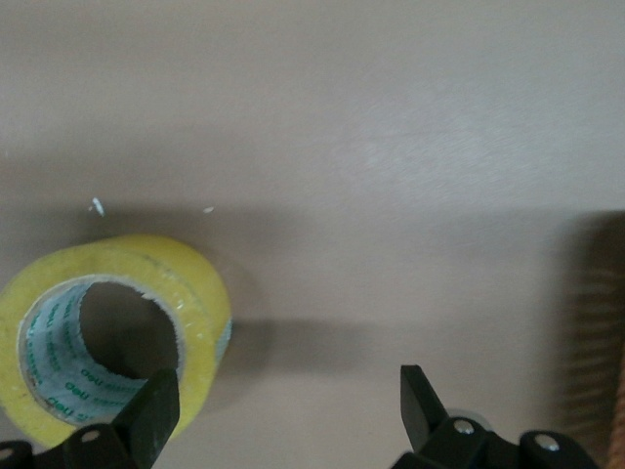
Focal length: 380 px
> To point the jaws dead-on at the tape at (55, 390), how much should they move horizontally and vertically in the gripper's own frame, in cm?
left 12.2 centimeters, down 2.2 centimeters
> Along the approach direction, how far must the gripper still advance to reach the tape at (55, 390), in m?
roughly 0.027 meters
